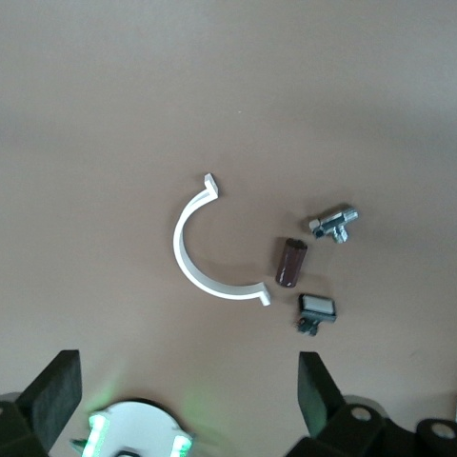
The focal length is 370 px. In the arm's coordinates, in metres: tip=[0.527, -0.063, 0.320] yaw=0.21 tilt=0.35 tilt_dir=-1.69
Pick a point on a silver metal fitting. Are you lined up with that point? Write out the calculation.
Silver metal fitting: pixel (330, 224)
Going straight down, the gripper lands at: (234, 175)
Offset right in the image ≈ 0.121 m
Offset up in the image ≈ -0.055 m
Image right, in the arm's axes = (cos(yaw), sin(yaw)) = (cos(0.21), sin(0.21)) = (0.978, 0.208)
Image up, in the arm's axes = (-sin(yaw), cos(yaw)) = (-0.208, 0.978)
Move = offset right * image right + offset up * image up = 0.121 * (0.978, 0.208) + (-0.055) * (-0.208, 0.978) = (0.130, -0.029) m
Goal = tip + move = (0.527, -0.063) + (0.130, -0.029) = (0.657, -0.092) m
Length of the move = sqrt(0.130^2 + (-0.029)^2) = 0.133 m
Lined up (within 0.02 m)? 0.133 >= 0.02, so no
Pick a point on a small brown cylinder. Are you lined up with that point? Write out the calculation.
Small brown cylinder: pixel (295, 249)
Going straight down, the gripper lands at: (234, 175)
Offset right in the image ≈ 0.080 m
Offset up in the image ≈ -0.091 m
Image right, in the arm's axes = (cos(yaw), sin(yaw)) = (cos(0.21), sin(0.21)) = (0.978, 0.208)
Image up, in the arm's axes = (-sin(yaw), cos(yaw)) = (-0.208, 0.978)
Move = offset right * image right + offset up * image up = 0.080 * (0.978, 0.208) + (-0.091) * (-0.208, 0.978) = (0.097, -0.072) m
Goal = tip + move = (0.527, -0.063) + (0.097, -0.072) = (0.624, -0.135) m
Length of the move = sqrt(0.097^2 + (-0.072)^2) = 0.121 m
Lined up (within 0.02 m)? 0.121 >= 0.02, so no
